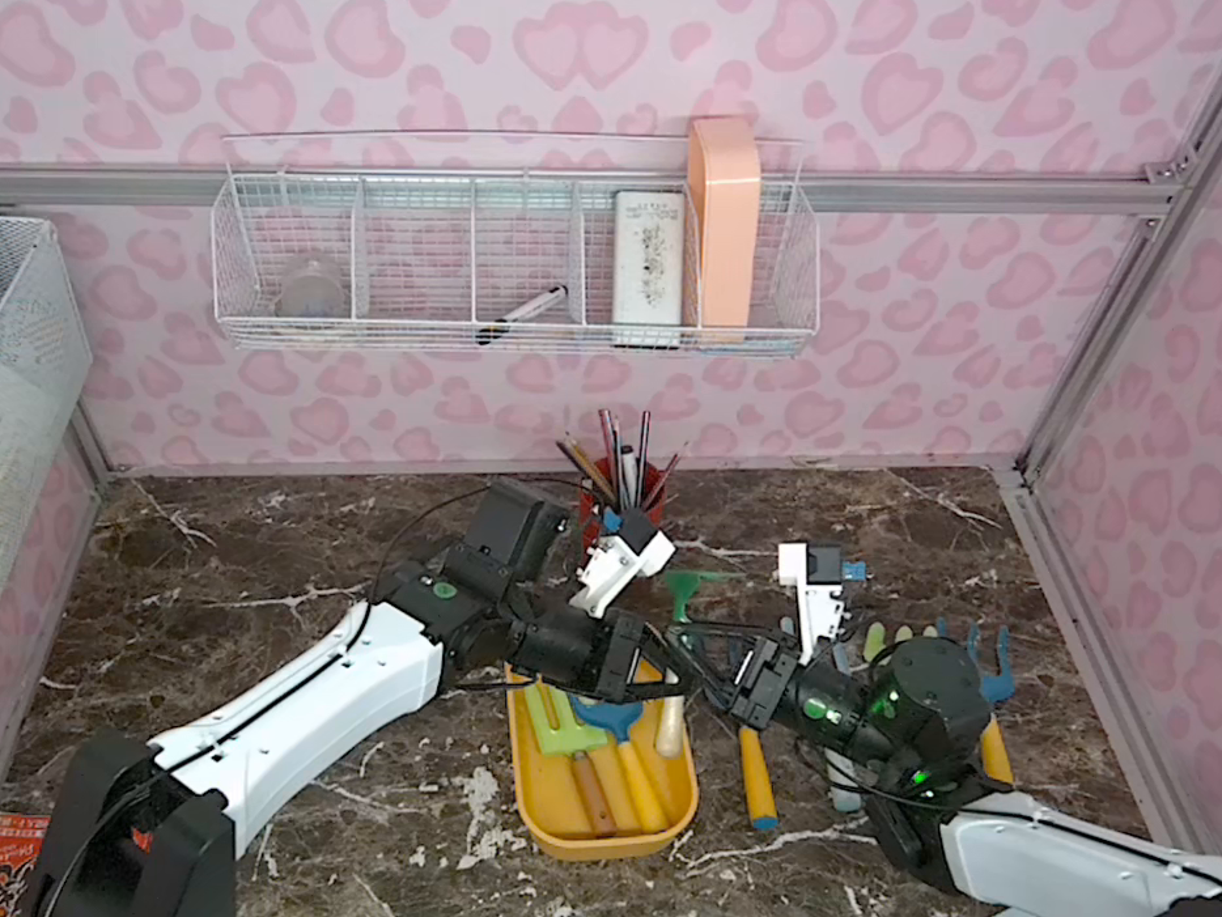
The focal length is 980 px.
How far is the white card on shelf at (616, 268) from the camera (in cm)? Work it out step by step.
True size ≈ 14.6 cm
Endpoints: (615, 343), (616, 192)
Size in the image = √((616 − 615)² + (343 − 192)²) = 151 px
Depth = focal length × true size ÷ size in the image = 980 × 14.6 ÷ 151 = 94.8 cm
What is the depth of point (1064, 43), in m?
0.89
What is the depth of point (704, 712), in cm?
100.9
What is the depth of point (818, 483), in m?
1.22
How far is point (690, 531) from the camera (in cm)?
116.4
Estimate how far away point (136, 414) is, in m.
1.21
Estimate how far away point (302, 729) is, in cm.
52.5
